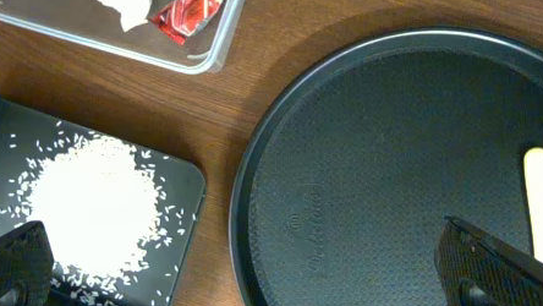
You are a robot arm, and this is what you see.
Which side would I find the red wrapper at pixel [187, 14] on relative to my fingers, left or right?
Left

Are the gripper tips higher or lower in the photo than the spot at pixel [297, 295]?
Higher

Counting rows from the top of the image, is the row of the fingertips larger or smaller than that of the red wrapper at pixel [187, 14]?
Larger

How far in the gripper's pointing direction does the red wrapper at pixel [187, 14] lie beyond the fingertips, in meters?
0.301 m

